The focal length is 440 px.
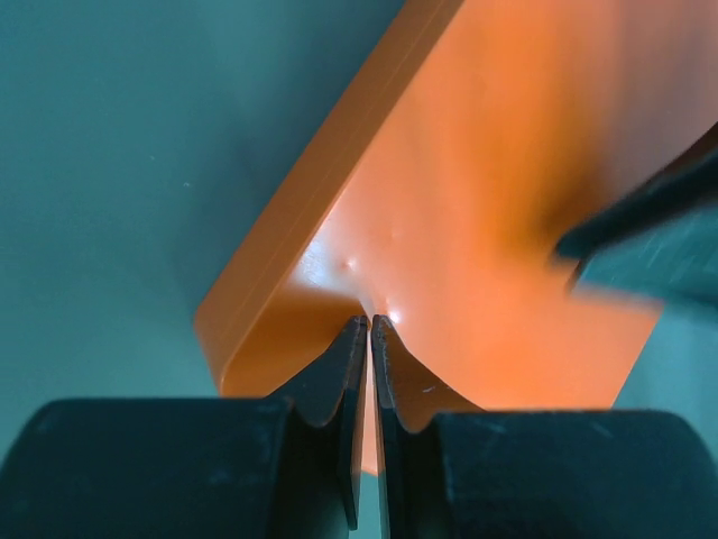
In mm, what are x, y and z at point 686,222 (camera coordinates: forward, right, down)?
(149, 110, -16)

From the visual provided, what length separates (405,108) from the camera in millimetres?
144

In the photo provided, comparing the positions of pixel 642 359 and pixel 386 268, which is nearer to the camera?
pixel 386 268

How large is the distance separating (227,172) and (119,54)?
0.056m

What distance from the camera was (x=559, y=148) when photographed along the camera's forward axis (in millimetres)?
177

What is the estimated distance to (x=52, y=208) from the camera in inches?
6.24

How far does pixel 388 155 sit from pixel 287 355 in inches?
2.89

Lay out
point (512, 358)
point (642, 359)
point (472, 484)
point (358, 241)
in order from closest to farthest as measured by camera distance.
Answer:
point (472, 484)
point (358, 241)
point (512, 358)
point (642, 359)

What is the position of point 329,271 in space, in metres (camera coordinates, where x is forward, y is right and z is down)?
(0.144, -0.012, 0.000)

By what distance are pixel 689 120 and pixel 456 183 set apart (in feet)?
0.465

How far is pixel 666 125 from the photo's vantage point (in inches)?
8.04

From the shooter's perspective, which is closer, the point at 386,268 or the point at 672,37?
the point at 386,268

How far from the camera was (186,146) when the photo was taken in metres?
0.175

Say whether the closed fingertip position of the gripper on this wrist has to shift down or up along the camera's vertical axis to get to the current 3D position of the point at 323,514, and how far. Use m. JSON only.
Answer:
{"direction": "down", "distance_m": 0.017}

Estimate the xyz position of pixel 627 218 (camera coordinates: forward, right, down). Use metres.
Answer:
(0.170, 0.103, -0.020)

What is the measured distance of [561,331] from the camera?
0.657 ft

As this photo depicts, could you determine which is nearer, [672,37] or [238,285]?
[238,285]

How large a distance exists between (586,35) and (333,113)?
105 mm

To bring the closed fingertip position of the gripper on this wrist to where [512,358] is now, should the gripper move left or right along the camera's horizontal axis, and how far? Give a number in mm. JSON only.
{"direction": "right", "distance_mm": 63}

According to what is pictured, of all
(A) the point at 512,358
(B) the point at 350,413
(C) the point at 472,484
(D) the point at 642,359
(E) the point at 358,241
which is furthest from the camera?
(D) the point at 642,359

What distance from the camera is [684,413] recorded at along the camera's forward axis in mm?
417

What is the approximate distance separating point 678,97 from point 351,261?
18.0 cm

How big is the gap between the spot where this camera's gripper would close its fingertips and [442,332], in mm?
36

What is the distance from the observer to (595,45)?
0.174 meters

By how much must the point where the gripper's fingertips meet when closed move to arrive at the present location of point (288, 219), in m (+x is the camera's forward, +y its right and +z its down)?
(0.010, -0.029, -0.038)

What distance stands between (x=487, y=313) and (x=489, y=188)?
0.050 meters

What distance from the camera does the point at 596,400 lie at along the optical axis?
226mm
